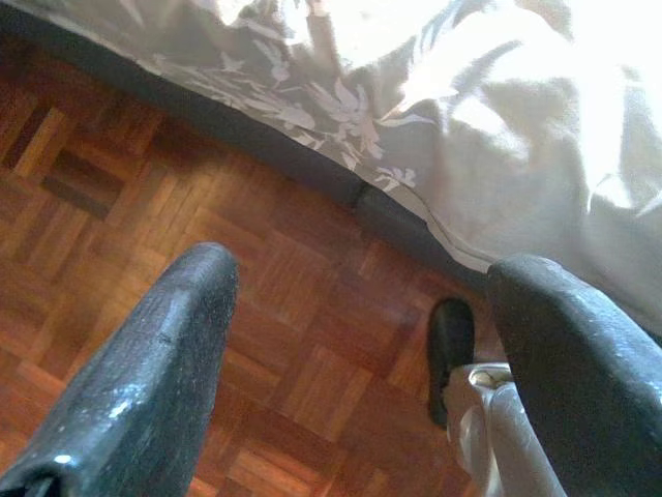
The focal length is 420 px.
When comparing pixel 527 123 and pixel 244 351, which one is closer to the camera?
pixel 527 123

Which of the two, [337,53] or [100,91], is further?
[100,91]

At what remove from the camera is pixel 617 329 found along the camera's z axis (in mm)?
66

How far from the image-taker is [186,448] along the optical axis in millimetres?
68

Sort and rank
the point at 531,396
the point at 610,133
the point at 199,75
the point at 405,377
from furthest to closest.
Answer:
the point at 405,377, the point at 199,75, the point at 610,133, the point at 531,396

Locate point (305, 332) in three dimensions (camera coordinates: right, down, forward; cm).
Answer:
(-3.8, 13.9, 68.4)

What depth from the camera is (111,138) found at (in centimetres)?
71.4

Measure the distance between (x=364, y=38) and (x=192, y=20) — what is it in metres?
0.120

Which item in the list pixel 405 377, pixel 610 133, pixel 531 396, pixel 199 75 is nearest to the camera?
pixel 531 396

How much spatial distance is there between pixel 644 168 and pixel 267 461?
65.3cm

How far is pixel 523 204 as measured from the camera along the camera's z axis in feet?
0.900

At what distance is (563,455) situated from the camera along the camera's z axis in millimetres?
73

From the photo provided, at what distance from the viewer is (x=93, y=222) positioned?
2.314 feet

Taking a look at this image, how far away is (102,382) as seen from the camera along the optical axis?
56 mm

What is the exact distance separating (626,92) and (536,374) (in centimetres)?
23.7

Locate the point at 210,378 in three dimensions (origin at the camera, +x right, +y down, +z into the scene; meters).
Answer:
(-0.023, 0.025, 0.080)

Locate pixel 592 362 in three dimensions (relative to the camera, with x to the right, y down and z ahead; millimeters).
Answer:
(42, 18, 64)

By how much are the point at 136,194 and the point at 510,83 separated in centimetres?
63.5

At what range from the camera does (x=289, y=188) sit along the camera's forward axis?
69.7 cm

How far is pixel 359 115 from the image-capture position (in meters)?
0.283

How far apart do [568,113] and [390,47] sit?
0.374 ft

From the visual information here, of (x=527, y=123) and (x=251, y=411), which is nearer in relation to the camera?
(x=527, y=123)

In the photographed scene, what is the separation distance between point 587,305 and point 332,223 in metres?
0.624
